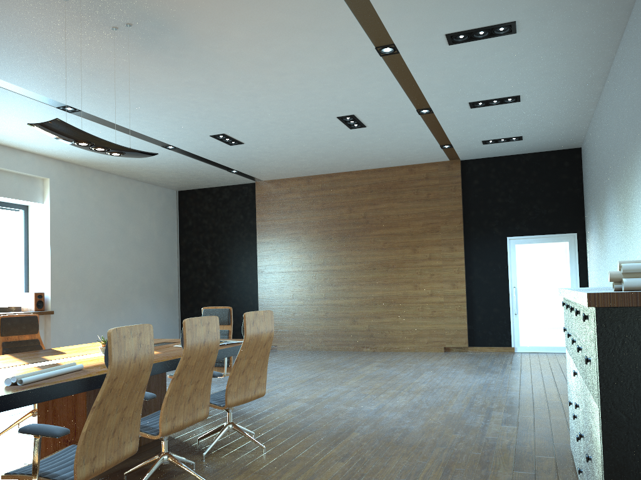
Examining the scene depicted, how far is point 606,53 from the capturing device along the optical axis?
19.5 feet

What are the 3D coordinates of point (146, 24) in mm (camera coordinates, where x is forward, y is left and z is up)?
(4999, 1566, 2175)

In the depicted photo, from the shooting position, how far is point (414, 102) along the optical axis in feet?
24.1

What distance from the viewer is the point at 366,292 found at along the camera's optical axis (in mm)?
11276

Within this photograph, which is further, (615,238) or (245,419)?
(615,238)

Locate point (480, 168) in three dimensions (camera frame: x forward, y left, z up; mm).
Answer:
(10651, -3072, 1869)

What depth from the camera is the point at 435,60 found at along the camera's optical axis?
235 inches

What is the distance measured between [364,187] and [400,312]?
2.65 metres

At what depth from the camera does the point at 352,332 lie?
11.4 meters

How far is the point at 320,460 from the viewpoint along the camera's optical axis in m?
4.15

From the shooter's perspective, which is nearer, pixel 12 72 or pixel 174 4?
pixel 174 4

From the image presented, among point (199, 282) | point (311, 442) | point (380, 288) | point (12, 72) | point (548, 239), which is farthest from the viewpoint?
point (199, 282)

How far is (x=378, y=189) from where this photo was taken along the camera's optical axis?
36.9 feet

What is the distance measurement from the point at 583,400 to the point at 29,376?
3038mm

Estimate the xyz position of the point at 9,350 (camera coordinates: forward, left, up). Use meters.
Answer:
(5.37, 3.02, -0.82)

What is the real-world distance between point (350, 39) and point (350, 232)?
6232 mm

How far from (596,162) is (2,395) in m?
7.99

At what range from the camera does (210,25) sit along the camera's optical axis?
506cm

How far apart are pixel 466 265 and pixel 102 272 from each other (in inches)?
277

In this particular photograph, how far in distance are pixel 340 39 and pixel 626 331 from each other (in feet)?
13.9

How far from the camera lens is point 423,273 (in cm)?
1088

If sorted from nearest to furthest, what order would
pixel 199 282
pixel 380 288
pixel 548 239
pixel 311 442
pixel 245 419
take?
pixel 311 442 → pixel 245 419 → pixel 548 239 → pixel 380 288 → pixel 199 282

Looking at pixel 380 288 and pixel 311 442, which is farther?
pixel 380 288
